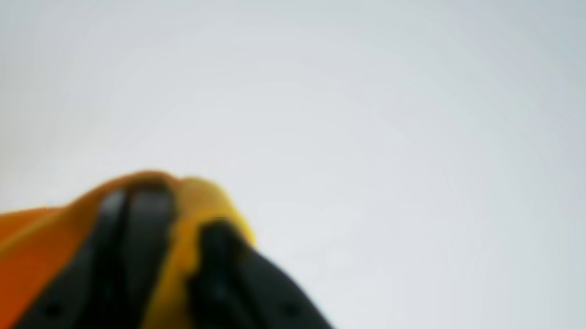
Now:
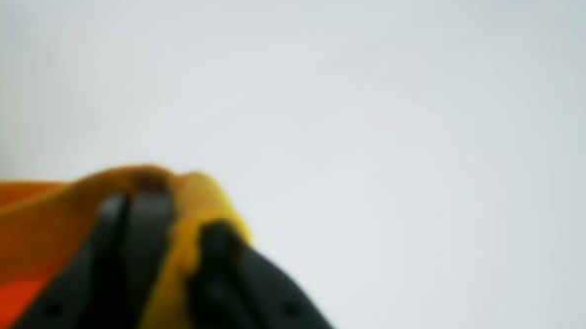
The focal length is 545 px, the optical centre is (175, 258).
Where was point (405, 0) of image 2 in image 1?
[317, 229]
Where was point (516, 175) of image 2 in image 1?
out of view
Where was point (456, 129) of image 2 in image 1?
out of view
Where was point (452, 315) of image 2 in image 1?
out of view
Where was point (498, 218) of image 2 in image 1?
out of view
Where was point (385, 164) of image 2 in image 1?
out of view
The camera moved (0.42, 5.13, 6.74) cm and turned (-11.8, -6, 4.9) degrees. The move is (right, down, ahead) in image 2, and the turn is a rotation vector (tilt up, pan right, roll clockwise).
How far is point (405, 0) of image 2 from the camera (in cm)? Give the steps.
Same point in image 1: (317, 229)
Lens distortion: small
Corrected for the turn = (317, 229) rotated by (11.8, 6, -4.9) degrees = (378, 95)
Disparity in y = 95 - 0 = 95 px
Pixels from centre = 95 - 258 = -163 px
Depth = (focal length × move down - pixels from centre × move ahead) / disparity = (545 × 5.13 - (-163) × 6.74) / 95 = (2795.85 - (-1098.62)) / 95 = 3894.47 / 95 = 41.0 cm
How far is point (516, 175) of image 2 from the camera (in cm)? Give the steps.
Same point in image 1: out of view, so can't triangulate
Depth ≈ 45.2 cm
